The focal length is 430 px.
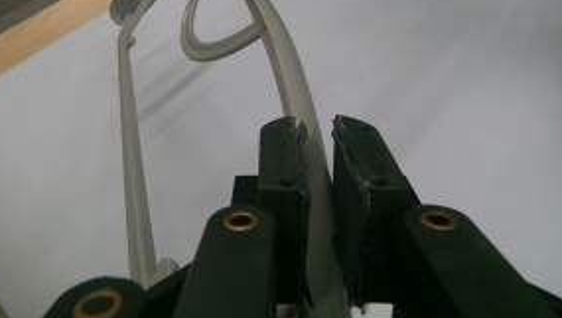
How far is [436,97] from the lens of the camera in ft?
1.249

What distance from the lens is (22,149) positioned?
358mm

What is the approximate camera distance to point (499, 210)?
0.316m

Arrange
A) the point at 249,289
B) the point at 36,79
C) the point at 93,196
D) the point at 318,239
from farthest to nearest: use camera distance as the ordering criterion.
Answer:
the point at 36,79, the point at 93,196, the point at 318,239, the point at 249,289

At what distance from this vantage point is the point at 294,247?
0.251 feet

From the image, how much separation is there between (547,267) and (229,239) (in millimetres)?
298

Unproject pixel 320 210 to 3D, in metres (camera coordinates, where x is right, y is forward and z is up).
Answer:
(0.008, 0.090, -0.010)

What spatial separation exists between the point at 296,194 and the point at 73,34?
45.4 centimetres

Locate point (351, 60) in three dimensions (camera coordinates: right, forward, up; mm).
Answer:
(69, 412, 96)

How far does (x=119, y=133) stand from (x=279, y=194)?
32.3 cm

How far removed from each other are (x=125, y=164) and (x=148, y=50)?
0.482 feet

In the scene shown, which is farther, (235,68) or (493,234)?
(235,68)

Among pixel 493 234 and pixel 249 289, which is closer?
pixel 249 289

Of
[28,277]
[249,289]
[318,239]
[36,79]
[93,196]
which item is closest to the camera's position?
[249,289]

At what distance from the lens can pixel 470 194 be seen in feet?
1.062

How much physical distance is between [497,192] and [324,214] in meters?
0.281

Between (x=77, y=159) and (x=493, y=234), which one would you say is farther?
(x=77, y=159)

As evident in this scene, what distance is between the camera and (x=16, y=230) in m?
0.315

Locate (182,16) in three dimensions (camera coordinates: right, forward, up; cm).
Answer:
(-10.8, 45.8, 15.6)

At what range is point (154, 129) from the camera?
36.7cm

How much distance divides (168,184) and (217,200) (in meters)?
0.042

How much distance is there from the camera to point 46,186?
337 millimetres

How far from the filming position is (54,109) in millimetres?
383
